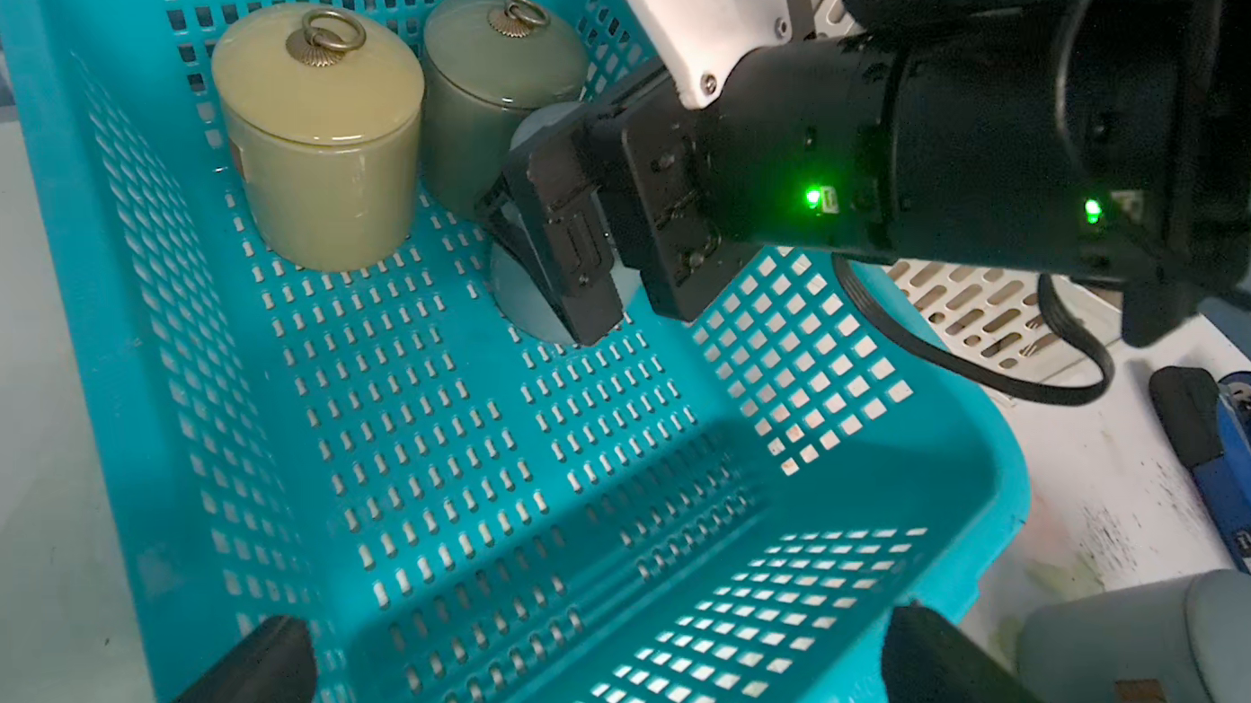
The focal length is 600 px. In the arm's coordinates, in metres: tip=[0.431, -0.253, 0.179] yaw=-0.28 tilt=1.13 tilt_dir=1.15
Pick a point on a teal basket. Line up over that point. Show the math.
Teal basket: pixel (595, 556)
Spot straight below the gripper: (471, 696)
Offset right in the image ≈ 0.047 m
Offset up in the image ≈ 0.048 m
Image right, in the arm's axes = (cos(yaw), sin(yaw)) = (cos(-0.28), sin(-0.28)) = (0.961, -0.276)
Image up, in the arm's axes = (-sin(yaw), cos(yaw)) = (0.276, 0.961)
Move = offset right × image right + offset up × image up = 0.047 × (0.961, -0.276) + 0.048 × (0.276, 0.961) = (0.058, 0.033) m
Goal = tip + move = (0.431, -0.253) + (0.058, 0.033) = (0.489, -0.220) m
Distance to move = √(0.058² + 0.033²) = 0.067 m
Lined up before moving (within 0.02 m)? 0.067 ≥ 0.02, so no
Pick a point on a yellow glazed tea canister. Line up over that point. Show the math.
Yellow glazed tea canister: pixel (320, 80)
Spot straight below the gripper: (471, 696)
Offset right in the image ≈ -0.094 m
Offset up in the image ≈ 0.181 m
Image right, in the arm's axes = (cos(yaw), sin(yaw)) = (cos(-0.28), sin(-0.28)) = (0.961, -0.276)
Image up, in the arm's axes = (-sin(yaw), cos(yaw)) = (0.276, 0.961)
Move = offset right × image right + offset up × image up = -0.094 × (0.961, -0.276) + 0.181 × (0.276, 0.961) = (-0.040, 0.200) m
Goal = tip + move = (0.431, -0.253) + (-0.040, 0.200) = (0.391, -0.053) m
Distance to move = √((-0.040)² + 0.200²) = 0.204 m
Lined up before moving (within 0.02 m)? 0.204 ≥ 0.02, so no
